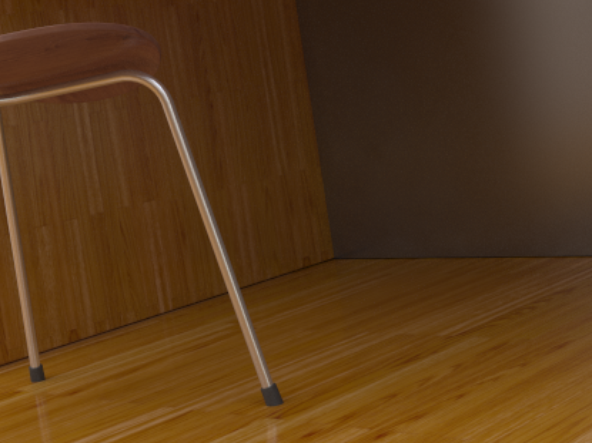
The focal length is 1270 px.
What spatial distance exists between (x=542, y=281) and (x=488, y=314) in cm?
18

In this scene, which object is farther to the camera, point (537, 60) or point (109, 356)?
point (537, 60)

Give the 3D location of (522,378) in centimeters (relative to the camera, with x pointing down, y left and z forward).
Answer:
(15, -22, 124)

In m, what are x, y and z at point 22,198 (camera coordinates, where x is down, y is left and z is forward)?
(-0.03, 0.37, 1.72)

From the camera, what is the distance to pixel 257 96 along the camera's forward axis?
2.05 meters

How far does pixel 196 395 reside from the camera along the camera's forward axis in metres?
1.38

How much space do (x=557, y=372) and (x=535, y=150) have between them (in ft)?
2.19

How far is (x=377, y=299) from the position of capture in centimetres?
175

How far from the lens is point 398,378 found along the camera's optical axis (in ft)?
4.32

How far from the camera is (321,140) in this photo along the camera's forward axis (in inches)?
84.2

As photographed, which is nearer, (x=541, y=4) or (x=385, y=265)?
(x=541, y=4)

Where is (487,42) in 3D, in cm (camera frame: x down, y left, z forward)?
(-27, -29, 188)

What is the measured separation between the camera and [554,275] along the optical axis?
1734 millimetres

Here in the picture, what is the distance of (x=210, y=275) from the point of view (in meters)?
1.96

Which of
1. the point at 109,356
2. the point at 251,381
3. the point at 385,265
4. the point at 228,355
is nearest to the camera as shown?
the point at 251,381

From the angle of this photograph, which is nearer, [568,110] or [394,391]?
[394,391]

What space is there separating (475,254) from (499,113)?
229 millimetres

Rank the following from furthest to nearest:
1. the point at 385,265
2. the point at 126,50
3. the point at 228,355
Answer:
the point at 385,265
the point at 228,355
the point at 126,50

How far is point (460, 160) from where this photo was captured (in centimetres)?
195

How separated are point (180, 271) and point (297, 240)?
0.26 metres

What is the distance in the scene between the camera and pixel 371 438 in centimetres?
113

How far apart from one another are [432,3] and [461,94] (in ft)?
0.48

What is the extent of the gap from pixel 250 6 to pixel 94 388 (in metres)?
0.79
